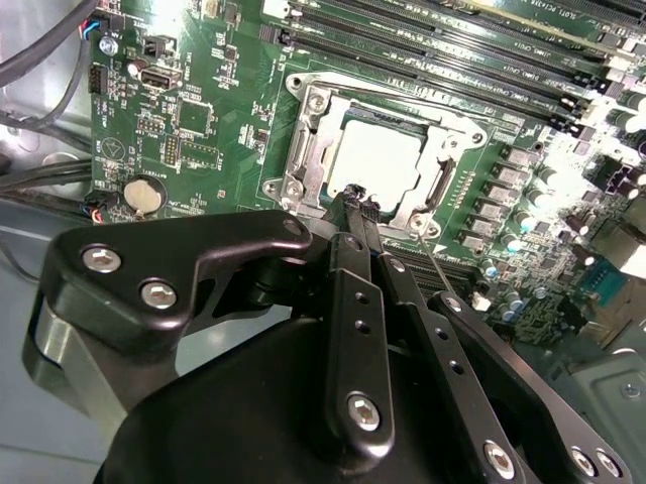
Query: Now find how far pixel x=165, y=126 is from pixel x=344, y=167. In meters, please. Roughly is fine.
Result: approx. 0.09 meters
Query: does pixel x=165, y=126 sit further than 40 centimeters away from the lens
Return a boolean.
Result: false
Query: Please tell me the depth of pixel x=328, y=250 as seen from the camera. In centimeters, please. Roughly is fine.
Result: approx. 12 centimeters
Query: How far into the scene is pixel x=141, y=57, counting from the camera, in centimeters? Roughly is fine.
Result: approx. 18 centimeters
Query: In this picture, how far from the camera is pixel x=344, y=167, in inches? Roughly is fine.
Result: approx. 8 inches
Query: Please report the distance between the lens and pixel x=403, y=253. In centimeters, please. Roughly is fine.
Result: approx. 23 centimeters
